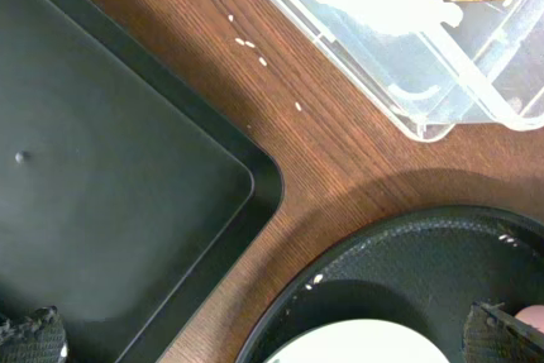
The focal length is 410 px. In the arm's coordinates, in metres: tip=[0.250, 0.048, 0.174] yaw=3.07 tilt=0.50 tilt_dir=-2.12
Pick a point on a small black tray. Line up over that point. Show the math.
Small black tray: at (71, 192)
Going straight down, the gripper lands at: (200, 226)
Error right in the image ≈ -0.080 m
Error up in the image ≈ 0.022 m
Image right, in the arm's axes = (cos(yaw), sin(yaw)) = (cos(3.07), sin(3.07)) = (-0.997, 0.072)
Image up, in the arm's axes = (-sin(yaw), cos(yaw)) = (-0.072, -0.997)
Move = error right * image right + error up * image up = -0.080 * (-0.997, 0.072) + 0.022 * (-0.072, -0.997) = (0.078, -0.028) m
New position = tip + move = (0.250, 0.048) + (0.078, -0.028) = (0.328, 0.020) m
Distance to move = sqrt(0.078^2 + (-0.028)^2) = 0.083 m
Lined up before the move (within 0.02 m)? 0.083 >= 0.02, so no
